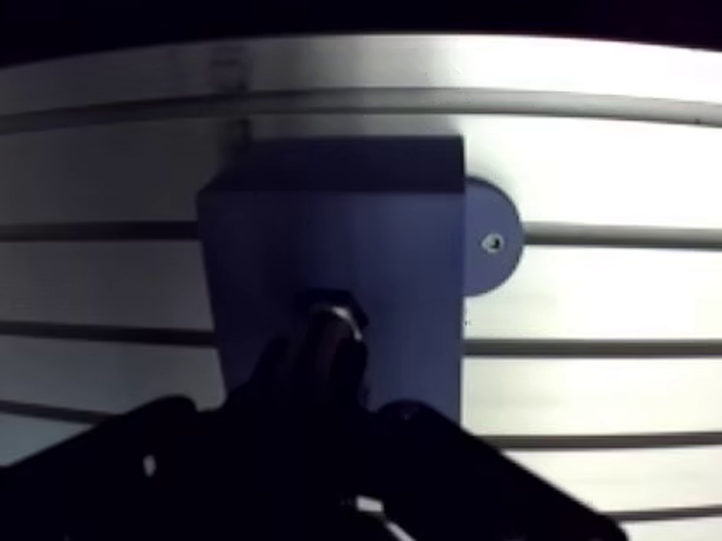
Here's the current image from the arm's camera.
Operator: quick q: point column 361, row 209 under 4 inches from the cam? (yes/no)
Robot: no
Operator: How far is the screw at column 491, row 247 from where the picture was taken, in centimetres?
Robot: 23.6 centimetres
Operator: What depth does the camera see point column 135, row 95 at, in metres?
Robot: 0.241 metres
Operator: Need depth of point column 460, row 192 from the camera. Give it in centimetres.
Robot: 16.9 centimetres
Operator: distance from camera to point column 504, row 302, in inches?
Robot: 10.0 inches
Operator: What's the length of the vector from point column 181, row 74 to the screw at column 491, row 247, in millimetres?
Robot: 133 millimetres
